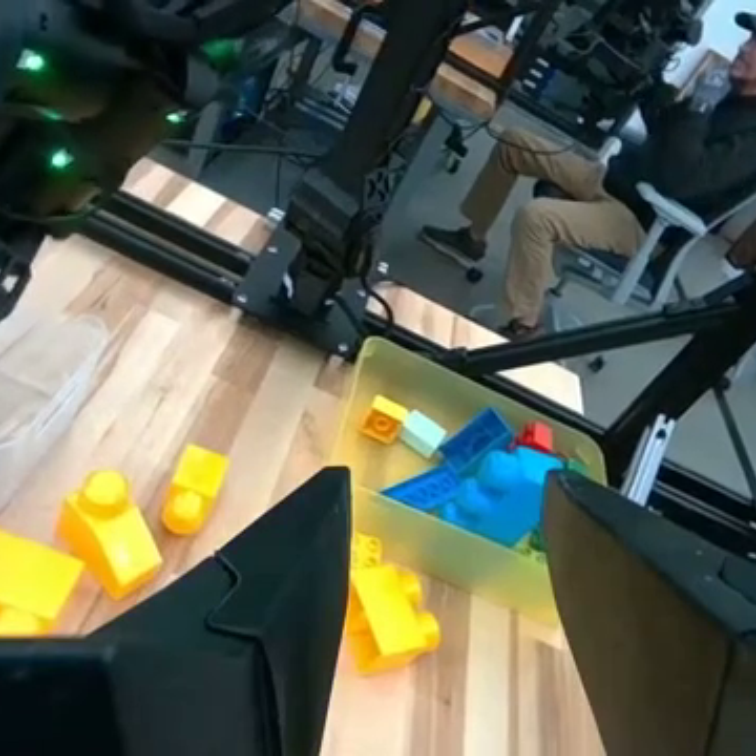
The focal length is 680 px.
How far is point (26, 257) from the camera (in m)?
0.35
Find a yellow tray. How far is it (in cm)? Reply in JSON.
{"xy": [433, 547], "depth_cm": 51.4}
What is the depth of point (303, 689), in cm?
7.4
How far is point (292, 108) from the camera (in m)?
2.77
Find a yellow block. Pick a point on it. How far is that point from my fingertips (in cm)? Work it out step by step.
Where the fingertips would meet: pixel (456, 503), depth: about 11.0 cm
Yellow block: pixel (101, 523), depth: about 40.5 cm
Ahead = object depth - fingertip depth = 40.5 - 11.0 = 29.5 cm
Right of the fingertips: about -18.4 cm
Down from the fingertips: about 6.4 cm
Straight-line distance = sqrt(ahead^2 + right^2 + down^2) = sqrt(29.5^2 + (-18.4)^2 + 6.4^2) = 35.4 cm
